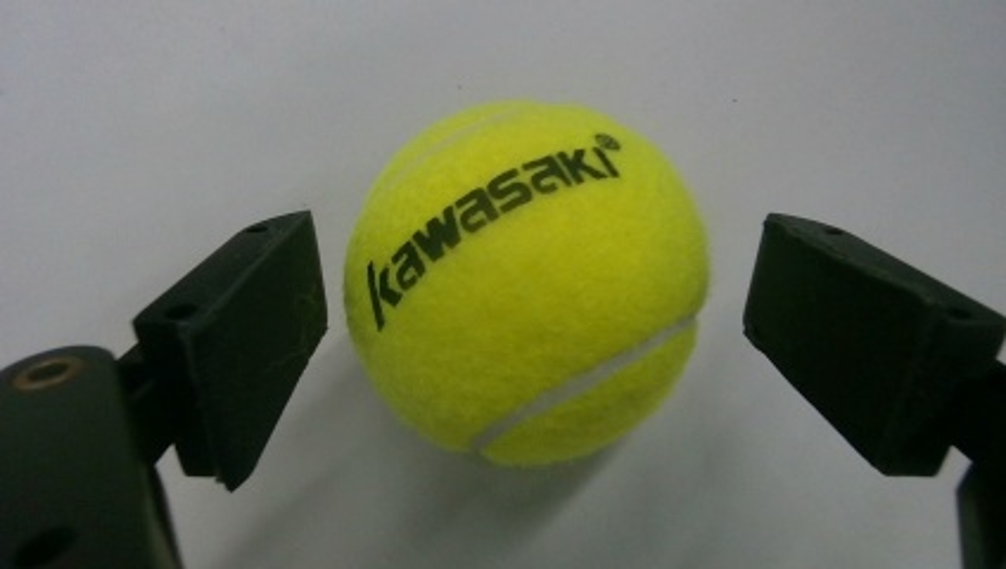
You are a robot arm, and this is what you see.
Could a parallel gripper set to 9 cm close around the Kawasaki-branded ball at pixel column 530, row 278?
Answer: yes
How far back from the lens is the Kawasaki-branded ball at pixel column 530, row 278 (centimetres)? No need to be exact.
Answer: about 7 cm
